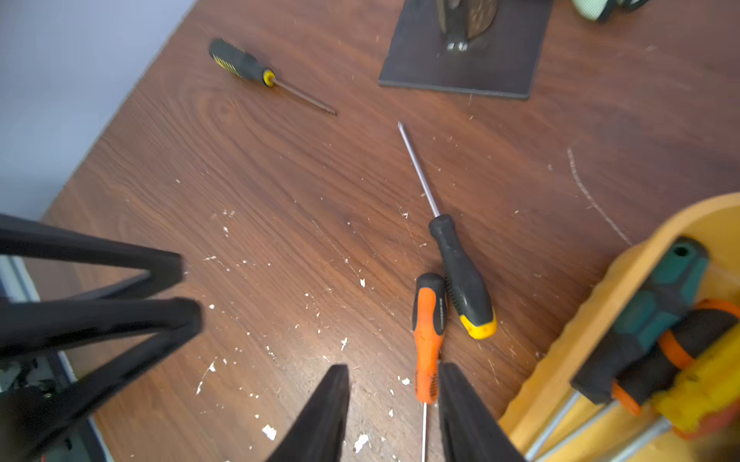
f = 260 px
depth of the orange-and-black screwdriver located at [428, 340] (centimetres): 18.4
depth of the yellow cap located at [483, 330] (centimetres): 17.5
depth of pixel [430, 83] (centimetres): 25.4
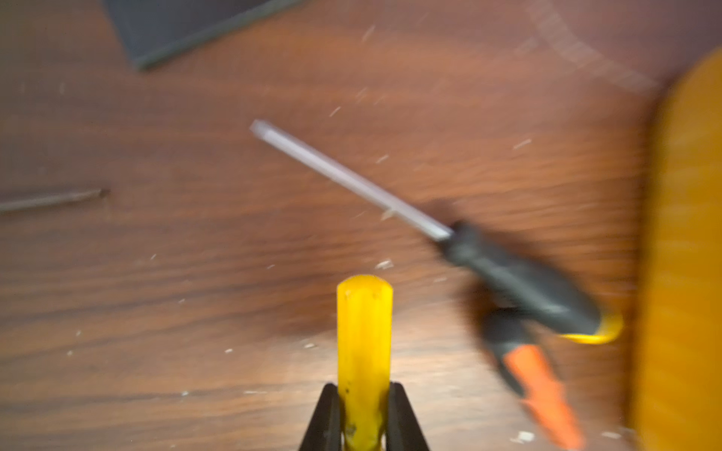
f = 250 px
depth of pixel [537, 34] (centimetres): 12.6
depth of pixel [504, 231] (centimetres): 13.3
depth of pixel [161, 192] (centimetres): 11.5
